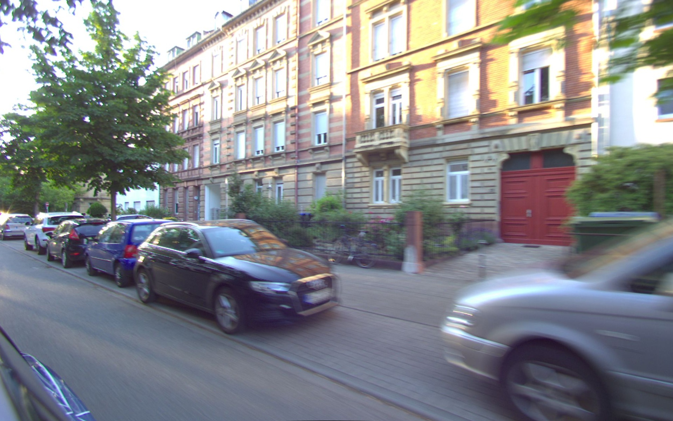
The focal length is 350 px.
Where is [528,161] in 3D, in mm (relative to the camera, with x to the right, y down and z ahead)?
(7667, -1812, 13570)

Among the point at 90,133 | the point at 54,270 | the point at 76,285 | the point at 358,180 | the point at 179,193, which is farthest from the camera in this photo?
the point at 179,193

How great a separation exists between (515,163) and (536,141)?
1.16m

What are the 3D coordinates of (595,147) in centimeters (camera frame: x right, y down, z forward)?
(892, -203, 1182)

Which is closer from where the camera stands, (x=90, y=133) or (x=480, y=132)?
(x=90, y=133)

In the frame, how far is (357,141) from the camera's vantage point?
1758cm

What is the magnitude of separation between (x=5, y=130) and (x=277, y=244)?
29.8m

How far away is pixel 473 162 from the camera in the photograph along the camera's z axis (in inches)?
574

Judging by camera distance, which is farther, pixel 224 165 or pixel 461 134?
pixel 224 165

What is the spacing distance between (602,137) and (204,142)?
2653cm

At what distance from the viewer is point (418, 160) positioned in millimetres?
16195

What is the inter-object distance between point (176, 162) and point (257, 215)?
16.8ft

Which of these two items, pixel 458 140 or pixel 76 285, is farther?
pixel 458 140

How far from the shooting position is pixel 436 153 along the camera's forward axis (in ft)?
51.3

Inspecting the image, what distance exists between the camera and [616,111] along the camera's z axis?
1158 centimetres

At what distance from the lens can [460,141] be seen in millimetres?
14827

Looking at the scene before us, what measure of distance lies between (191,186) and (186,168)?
2118mm

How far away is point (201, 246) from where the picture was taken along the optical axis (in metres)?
5.10

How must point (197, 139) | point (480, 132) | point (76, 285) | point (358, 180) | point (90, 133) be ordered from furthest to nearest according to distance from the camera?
point (197, 139) → point (358, 180) → point (480, 132) → point (90, 133) → point (76, 285)

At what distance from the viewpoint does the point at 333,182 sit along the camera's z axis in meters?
19.7

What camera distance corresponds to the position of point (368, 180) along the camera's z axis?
59.2ft

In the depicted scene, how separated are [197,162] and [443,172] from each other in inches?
879

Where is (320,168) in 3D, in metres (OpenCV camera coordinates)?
(-0.60, -2.31, 20.34)
